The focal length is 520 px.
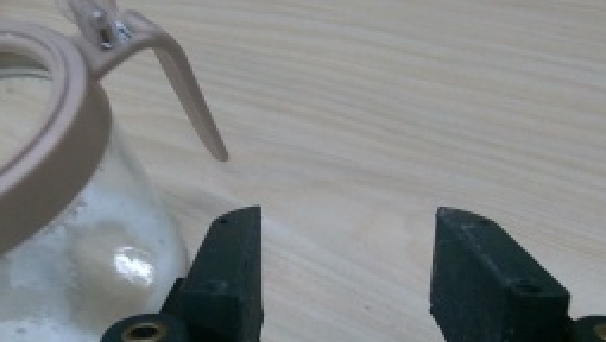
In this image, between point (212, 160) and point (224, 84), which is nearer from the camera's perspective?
point (212, 160)

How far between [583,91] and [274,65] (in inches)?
5.90

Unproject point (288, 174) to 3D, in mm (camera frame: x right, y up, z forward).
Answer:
(-6, -2, 227)

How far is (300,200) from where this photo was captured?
0.712 ft

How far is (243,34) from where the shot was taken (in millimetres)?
298

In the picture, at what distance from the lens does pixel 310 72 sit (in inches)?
10.64

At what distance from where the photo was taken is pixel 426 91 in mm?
251

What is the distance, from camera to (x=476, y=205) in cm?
20.6

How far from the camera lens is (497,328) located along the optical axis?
0.248 ft

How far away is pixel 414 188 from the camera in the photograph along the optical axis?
0.214m

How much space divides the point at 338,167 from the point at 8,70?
128 mm

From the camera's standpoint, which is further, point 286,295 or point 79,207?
point 286,295

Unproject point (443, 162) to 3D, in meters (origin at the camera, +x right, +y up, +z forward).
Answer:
(0.060, 0.003, 0.222)

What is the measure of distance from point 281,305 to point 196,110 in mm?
76

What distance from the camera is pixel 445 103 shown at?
245mm

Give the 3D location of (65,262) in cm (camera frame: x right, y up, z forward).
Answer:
(-6.3, -2.4, 13.5)

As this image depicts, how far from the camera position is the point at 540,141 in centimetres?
22.4

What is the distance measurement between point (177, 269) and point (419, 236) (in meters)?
0.093

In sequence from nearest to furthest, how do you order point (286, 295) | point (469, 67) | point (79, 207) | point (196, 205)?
point (79, 207), point (286, 295), point (196, 205), point (469, 67)

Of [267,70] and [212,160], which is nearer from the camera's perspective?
[212,160]

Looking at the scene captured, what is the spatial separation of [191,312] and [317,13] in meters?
0.258

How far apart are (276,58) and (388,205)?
0.113 m

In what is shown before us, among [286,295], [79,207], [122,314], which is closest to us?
[79,207]
